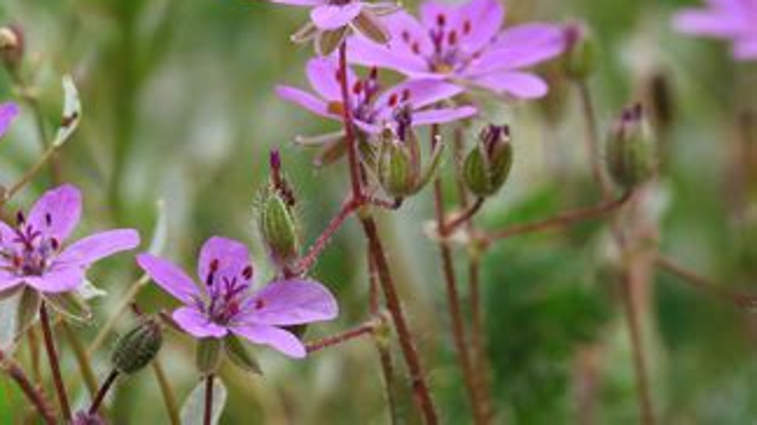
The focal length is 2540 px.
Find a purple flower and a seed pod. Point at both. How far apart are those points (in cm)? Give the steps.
Purple flower: pixel (463, 47), depth ~ 17.2 cm
Seed pod: pixel (632, 148), depth ~ 17.3 cm
Difference across the image ~ 1.3 cm
Depth difference = 17.3 - 17.2 = 0.1 cm
Total distance = sqrt(difference across the image**2 + depth difference**2) = sqrt(1.3**2 + 0.1**2) = 1.3 cm
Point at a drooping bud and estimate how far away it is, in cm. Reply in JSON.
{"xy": [279, 218], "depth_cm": 15.8}
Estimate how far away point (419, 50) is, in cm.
17.3
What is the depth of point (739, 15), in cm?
20.6
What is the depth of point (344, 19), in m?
0.157
